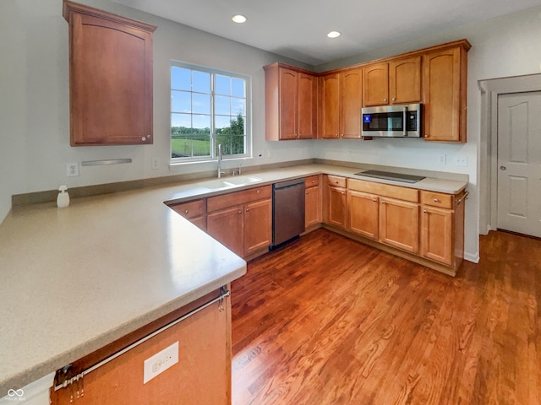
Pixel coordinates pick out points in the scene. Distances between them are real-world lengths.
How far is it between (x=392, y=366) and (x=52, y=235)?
82.5 inches

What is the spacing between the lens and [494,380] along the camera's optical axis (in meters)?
1.63

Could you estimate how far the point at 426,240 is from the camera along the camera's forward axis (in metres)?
2.97

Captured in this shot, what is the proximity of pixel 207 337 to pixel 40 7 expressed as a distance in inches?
105

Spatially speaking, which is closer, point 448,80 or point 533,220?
point 448,80

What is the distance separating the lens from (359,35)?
3.22 meters

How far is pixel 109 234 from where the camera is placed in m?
1.44

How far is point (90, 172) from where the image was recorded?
242 centimetres

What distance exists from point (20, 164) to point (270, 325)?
2.23 metres

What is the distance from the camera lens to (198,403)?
995mm

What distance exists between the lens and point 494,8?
2586 mm

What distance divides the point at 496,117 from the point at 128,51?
4678 mm

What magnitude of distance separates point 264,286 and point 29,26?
2.79m

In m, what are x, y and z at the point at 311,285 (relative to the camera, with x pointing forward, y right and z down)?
(2.71, 0.40, 0.81)

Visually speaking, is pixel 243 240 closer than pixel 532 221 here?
Yes

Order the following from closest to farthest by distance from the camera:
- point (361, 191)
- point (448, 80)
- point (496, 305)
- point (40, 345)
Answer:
point (40, 345) → point (496, 305) → point (448, 80) → point (361, 191)

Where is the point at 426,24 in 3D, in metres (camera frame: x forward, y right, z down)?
(2.94, 1.65, -1.89)

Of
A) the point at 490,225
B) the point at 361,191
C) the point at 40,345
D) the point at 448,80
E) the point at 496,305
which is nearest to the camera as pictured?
the point at 40,345

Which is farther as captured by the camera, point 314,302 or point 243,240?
point 243,240

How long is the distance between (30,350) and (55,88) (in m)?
2.26

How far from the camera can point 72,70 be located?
1964 mm

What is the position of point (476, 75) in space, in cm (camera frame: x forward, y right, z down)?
(291, 216, -134)

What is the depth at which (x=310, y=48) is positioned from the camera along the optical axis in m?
3.69
